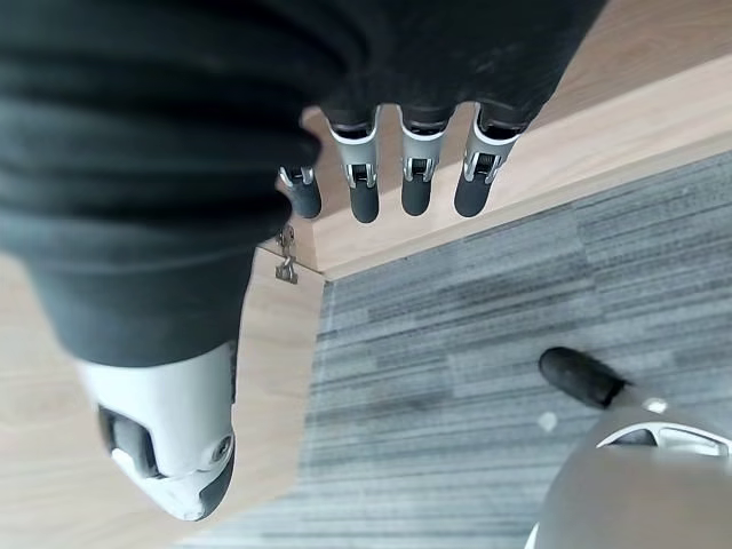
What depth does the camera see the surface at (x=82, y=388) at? 15.1 in.
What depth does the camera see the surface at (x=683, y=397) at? 19.3 in.
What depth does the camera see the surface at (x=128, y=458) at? 2.6 in.
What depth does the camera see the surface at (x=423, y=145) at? 5.7 in.
